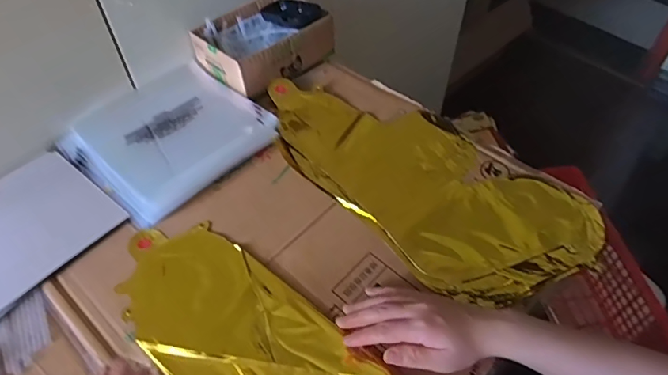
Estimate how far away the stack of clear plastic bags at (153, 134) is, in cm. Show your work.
Opposite edges: (57, 147), (276, 118)
Real size ≈ 29.8 cm
Size in pixels = sqrt((276 - 57)^2 + (147 - 118)^2) = 221 px
Focal length ≈ 470 px
Depth = focal length * real size / size in pixels = 470 * 29.8 / 221 = 63.4 cm
